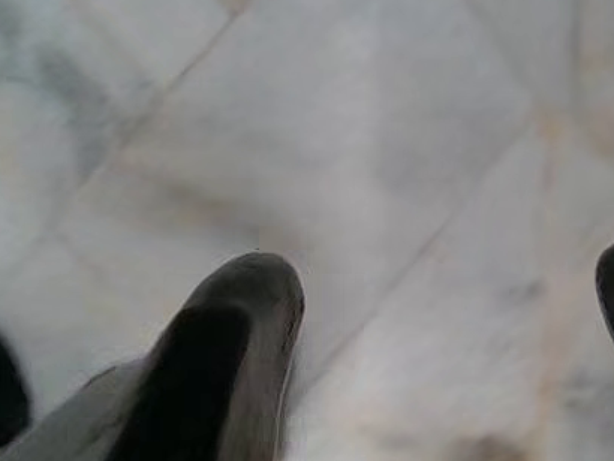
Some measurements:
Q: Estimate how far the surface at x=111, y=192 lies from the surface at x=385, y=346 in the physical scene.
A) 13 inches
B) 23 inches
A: A
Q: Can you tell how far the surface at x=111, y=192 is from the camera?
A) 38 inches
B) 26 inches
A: B
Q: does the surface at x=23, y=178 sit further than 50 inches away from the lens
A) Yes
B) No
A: B
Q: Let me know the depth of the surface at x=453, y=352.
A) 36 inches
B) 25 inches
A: B
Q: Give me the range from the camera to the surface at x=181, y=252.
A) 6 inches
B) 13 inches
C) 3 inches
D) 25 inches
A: D
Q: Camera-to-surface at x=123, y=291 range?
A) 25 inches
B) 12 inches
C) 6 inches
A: A
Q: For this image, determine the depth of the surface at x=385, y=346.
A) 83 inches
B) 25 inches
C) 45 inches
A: B
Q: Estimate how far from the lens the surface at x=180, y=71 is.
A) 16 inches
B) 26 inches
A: B
